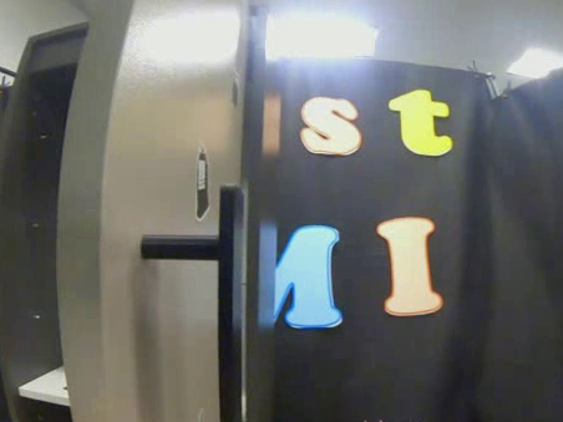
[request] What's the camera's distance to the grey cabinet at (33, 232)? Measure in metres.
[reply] 0.581 metres.
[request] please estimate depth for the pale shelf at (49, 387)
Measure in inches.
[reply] 19.1 inches.
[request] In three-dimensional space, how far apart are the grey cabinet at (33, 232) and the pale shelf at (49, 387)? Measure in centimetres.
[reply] 28.5 centimetres.
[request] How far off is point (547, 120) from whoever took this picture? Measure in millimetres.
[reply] 994 millimetres.
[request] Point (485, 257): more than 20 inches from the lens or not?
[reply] Yes.
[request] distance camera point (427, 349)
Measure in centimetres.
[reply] 106.3 centimetres.
